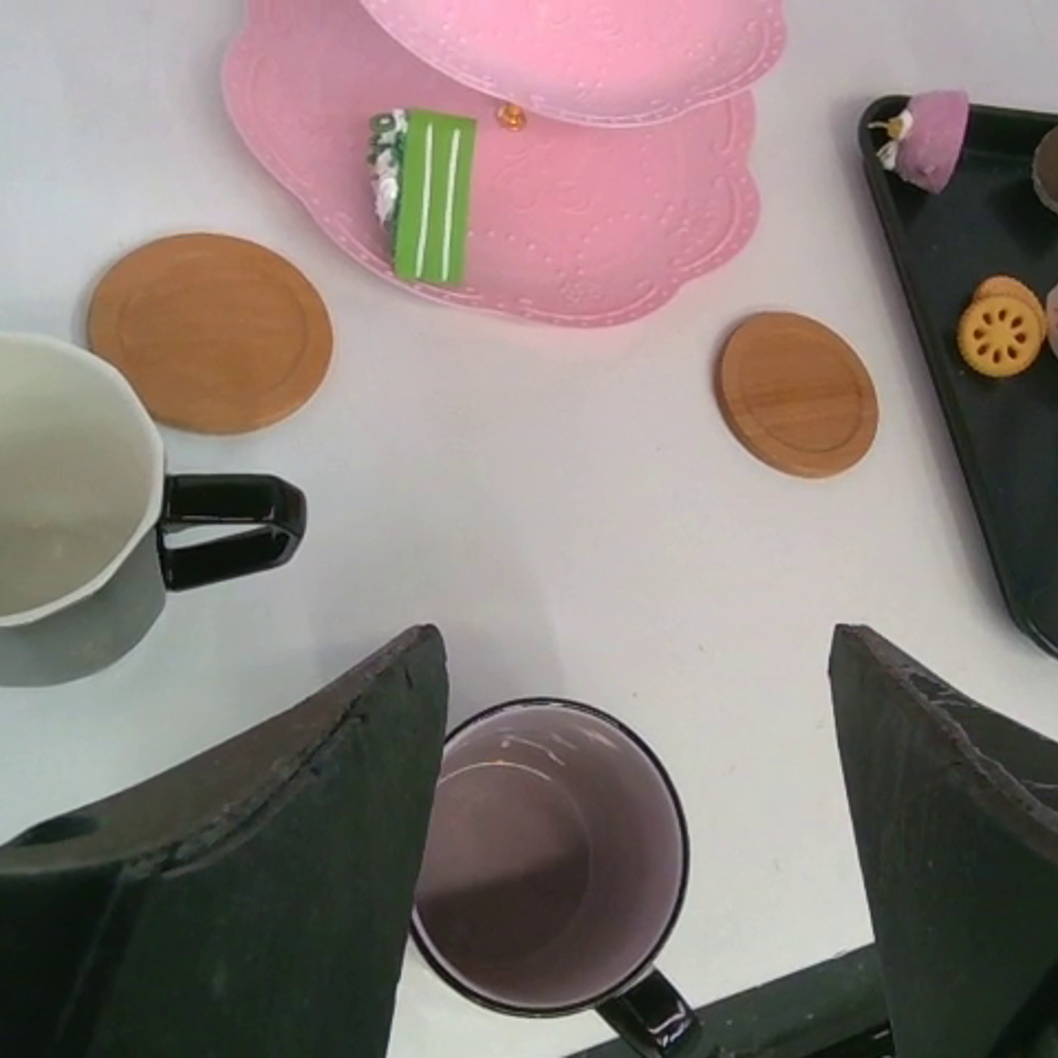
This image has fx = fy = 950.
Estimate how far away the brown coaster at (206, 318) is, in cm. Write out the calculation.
Actual size ≈ 9.2 cm
Edge pixels: (139, 246), (289, 414)
Size in the image = √((289 − 139)² + (414 − 246)²) = 225 px
Distance from the camera = focal length × actual size ÷ size in the image = 950 × 9.2 ÷ 225 = 38.8 cm
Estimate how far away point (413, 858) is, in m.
0.127
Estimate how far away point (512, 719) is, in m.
0.294
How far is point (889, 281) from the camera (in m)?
0.527
